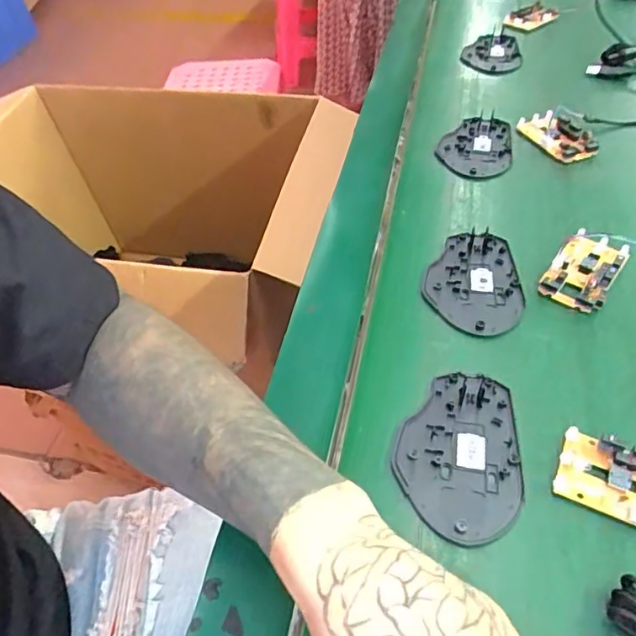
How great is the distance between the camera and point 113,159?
1047 mm

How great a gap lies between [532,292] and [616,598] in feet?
0.72

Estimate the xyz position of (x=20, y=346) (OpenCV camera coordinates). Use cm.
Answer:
(-14.9, 1.4, 27.4)

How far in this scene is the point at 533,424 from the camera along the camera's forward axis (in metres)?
0.34

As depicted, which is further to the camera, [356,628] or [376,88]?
[376,88]

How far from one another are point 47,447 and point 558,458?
1153mm

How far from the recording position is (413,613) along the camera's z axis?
205 millimetres

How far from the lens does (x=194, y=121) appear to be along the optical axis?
948 mm

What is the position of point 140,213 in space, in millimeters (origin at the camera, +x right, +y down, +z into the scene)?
(-362, -214, 1115)

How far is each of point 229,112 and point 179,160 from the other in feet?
0.55

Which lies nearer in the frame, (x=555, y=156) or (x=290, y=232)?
(x=555, y=156)

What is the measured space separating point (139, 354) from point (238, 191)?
0.78 m

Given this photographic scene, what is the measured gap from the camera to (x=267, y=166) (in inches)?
38.39

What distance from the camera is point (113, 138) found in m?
1.02

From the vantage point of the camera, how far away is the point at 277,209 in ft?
3.39

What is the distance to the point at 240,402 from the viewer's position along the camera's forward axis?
28.9cm

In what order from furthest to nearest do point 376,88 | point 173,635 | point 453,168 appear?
point 376,88 > point 453,168 > point 173,635

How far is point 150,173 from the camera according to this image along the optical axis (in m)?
1.05

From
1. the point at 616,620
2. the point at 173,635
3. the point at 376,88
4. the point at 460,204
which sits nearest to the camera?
the point at 616,620

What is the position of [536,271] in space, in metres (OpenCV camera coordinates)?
(0.172, -0.037, 0.431)

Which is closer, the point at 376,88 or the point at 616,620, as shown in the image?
the point at 616,620

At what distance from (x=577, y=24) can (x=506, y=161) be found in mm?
340

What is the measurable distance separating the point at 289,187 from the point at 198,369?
2.440ft
